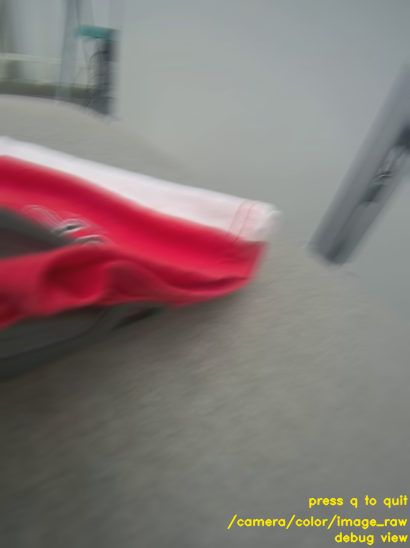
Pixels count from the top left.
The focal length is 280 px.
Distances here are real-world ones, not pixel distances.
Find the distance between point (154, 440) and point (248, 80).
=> It comes to 69.2 centimeters.
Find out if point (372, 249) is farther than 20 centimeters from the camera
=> yes
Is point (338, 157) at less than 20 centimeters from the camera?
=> no
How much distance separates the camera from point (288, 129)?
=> I'd say 55.1 centimeters.
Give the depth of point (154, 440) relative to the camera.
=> Roughly 7.8 centimeters from the viewpoint.
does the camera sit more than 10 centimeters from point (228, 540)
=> no
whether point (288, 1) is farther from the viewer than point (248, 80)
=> no
